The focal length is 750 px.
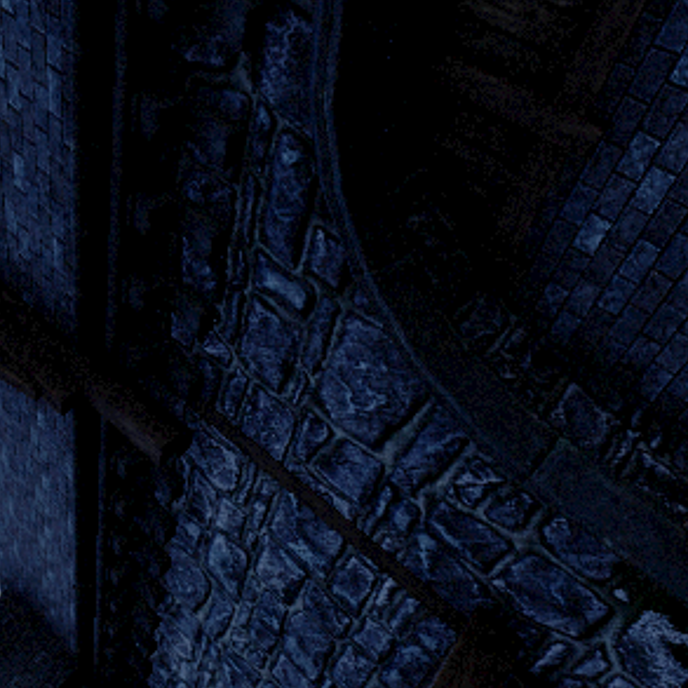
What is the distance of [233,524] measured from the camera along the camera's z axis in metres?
8.87

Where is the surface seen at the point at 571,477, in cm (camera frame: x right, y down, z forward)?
(141, 79, 530)

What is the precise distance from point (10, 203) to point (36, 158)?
3.13 ft

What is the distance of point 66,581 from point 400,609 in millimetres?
6950

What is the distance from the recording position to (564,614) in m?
6.36

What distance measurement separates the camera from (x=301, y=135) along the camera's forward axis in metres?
5.07

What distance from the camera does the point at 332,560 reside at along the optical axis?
7959 mm

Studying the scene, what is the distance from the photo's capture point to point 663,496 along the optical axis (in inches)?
222

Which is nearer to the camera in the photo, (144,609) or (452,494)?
(452,494)

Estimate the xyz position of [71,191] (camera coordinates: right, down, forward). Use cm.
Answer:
(-236, -132, 612)

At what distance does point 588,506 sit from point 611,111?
2.50m

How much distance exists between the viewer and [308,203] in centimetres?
540

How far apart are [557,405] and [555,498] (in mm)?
753

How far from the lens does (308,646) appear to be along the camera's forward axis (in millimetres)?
9351

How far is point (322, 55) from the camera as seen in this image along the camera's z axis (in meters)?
4.30

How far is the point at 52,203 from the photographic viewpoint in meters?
6.55

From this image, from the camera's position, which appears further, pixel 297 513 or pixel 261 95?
pixel 297 513

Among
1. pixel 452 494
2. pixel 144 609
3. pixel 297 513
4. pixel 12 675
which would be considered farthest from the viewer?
pixel 12 675

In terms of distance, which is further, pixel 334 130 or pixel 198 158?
pixel 198 158

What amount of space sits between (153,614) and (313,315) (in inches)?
305

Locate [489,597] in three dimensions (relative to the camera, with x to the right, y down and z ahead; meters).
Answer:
(1.11, 1.96, 6.81)

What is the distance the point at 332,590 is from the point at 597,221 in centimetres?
481

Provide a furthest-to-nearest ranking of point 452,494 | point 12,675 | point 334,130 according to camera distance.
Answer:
point 12,675 → point 452,494 → point 334,130
